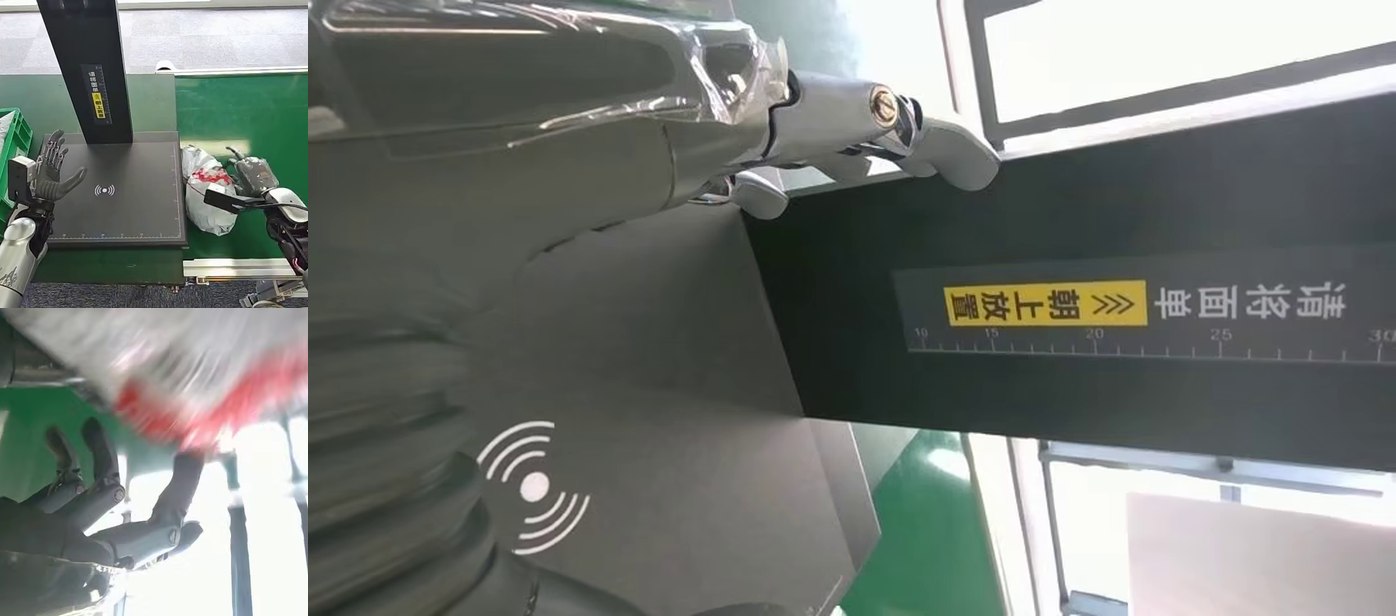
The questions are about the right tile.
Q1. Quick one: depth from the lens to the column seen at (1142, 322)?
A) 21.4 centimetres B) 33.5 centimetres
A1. A

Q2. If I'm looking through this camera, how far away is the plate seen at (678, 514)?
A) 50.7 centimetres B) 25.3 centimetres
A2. B

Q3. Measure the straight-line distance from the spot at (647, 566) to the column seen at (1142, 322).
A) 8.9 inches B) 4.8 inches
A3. A

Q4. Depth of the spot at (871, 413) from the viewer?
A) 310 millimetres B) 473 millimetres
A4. A

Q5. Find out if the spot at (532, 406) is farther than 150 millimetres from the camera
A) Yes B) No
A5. A

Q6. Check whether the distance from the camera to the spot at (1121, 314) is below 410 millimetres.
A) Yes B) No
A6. A

